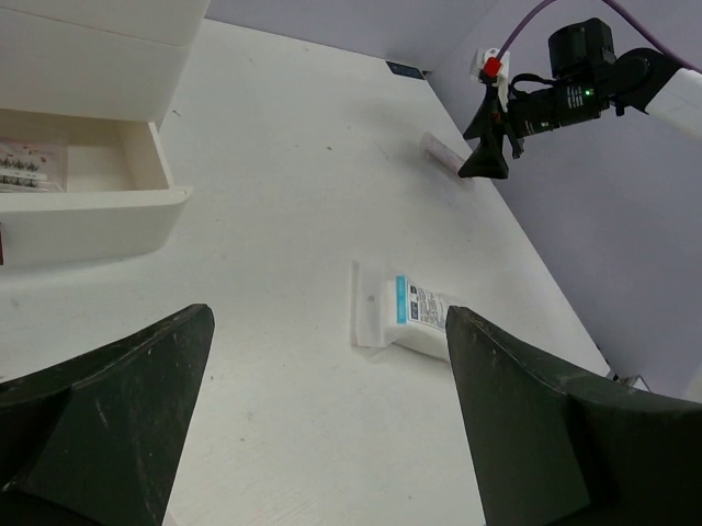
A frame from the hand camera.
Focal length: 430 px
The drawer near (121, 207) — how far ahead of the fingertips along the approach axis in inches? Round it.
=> 5
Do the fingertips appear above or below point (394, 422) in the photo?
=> above
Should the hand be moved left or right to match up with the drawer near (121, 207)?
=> left
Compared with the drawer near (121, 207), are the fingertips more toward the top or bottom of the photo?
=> bottom
